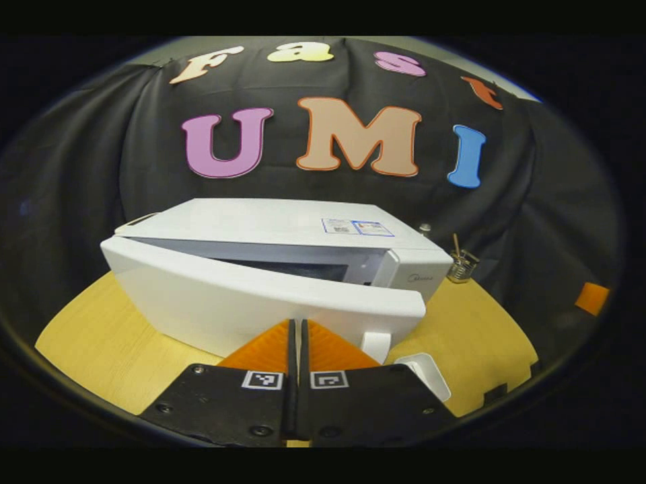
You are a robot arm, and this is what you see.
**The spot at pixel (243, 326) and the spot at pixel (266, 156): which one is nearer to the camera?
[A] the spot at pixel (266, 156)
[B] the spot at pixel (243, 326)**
B

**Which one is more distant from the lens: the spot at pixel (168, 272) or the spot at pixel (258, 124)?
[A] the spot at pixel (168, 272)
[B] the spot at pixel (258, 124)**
B

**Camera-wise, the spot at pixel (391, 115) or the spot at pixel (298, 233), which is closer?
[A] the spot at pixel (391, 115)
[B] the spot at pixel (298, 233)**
B

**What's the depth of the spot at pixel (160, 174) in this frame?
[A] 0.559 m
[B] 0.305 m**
A

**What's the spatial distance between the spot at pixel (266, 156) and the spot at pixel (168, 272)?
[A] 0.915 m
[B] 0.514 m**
B

